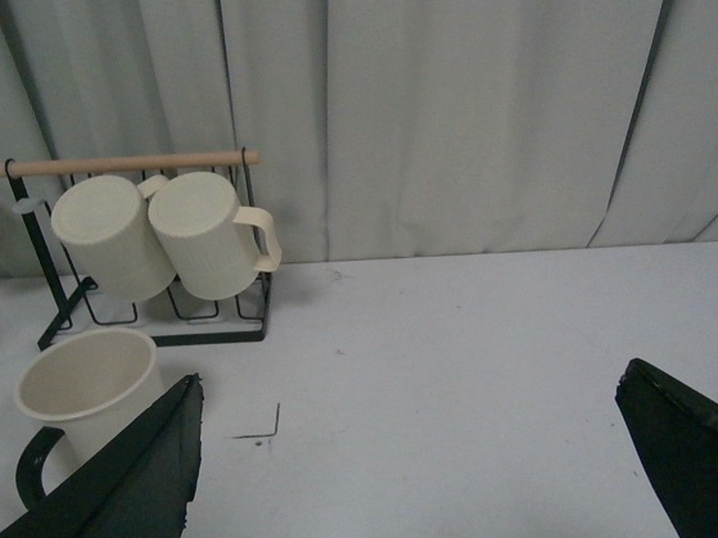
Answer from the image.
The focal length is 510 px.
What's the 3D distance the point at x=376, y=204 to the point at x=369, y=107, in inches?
4.8 inches
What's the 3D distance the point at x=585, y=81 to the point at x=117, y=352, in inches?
20.5 inches
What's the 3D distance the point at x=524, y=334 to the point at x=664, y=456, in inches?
18.6 inches
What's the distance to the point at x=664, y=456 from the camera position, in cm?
8.8 centimeters
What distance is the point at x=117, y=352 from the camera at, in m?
0.406 meters
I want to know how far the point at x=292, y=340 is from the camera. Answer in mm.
535 millimeters
